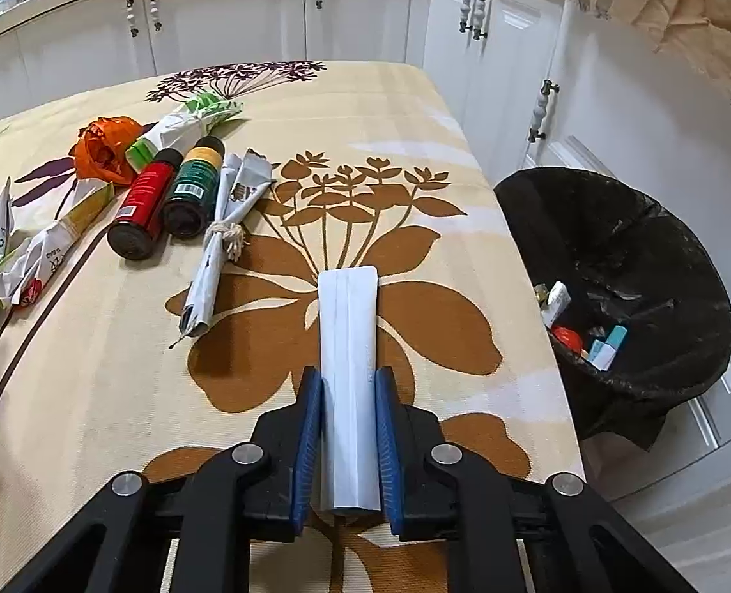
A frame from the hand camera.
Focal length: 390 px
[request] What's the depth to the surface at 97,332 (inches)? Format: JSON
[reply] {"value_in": 5.4}
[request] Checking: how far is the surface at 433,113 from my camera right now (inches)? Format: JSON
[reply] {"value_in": 10.3}
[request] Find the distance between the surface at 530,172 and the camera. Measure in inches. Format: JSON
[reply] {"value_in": 14.2}
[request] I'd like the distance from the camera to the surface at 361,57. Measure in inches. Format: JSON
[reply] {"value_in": 39.0}
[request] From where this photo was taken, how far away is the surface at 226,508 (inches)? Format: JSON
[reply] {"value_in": 2.4}
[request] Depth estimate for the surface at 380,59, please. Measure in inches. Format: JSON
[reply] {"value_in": 39.5}
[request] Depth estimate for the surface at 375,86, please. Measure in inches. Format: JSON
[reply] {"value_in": 11.5}
